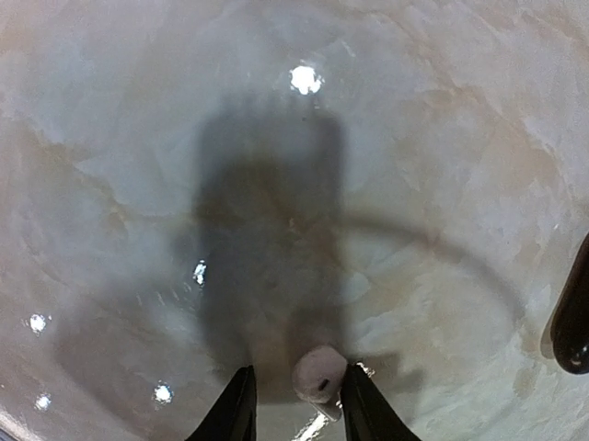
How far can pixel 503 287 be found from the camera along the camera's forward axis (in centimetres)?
8.8

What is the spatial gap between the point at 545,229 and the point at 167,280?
0.12 metres

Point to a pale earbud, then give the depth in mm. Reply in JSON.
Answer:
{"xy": [319, 373], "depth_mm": 89}

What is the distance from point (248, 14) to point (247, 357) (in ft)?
0.32

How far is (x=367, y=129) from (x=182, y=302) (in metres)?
0.07

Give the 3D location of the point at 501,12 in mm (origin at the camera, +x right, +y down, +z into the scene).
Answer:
(60, -61, 64)

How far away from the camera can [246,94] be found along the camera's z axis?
0.232 ft

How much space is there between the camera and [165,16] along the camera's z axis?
2.52 inches

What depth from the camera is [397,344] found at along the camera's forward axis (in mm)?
92

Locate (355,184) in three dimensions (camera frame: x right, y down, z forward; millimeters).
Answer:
(15, -9, 78)

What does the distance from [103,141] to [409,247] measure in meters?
0.09

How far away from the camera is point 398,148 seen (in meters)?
0.07

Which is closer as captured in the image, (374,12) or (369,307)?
(374,12)

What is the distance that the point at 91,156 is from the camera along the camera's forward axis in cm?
7.3

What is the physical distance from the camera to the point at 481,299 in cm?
8.9

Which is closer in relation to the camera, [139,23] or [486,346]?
[139,23]

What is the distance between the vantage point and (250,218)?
79 millimetres

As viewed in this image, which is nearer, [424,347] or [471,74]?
[471,74]
